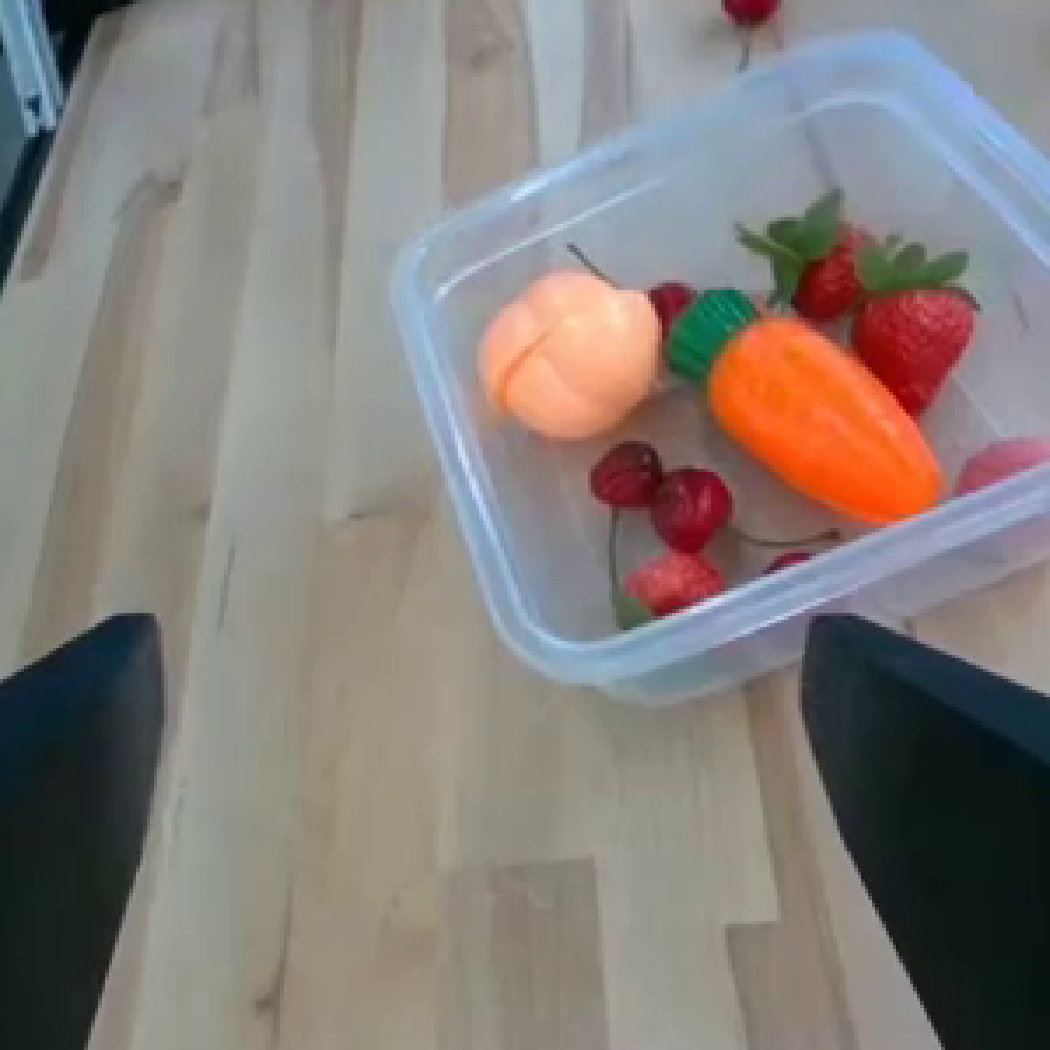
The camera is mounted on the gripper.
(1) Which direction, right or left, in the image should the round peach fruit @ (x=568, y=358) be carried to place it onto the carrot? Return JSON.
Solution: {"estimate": "right"}
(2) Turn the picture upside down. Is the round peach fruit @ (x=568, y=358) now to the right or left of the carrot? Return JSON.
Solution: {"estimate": "right"}
